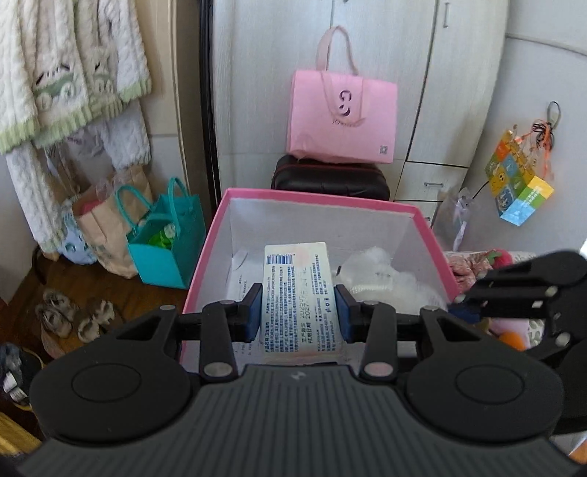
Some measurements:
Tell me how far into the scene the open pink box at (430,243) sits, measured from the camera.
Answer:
Its depth is about 24.3 cm.
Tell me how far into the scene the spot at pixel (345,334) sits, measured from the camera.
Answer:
Its depth is about 10.8 cm.
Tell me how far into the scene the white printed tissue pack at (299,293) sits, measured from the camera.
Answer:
Its depth is about 13.8 cm.
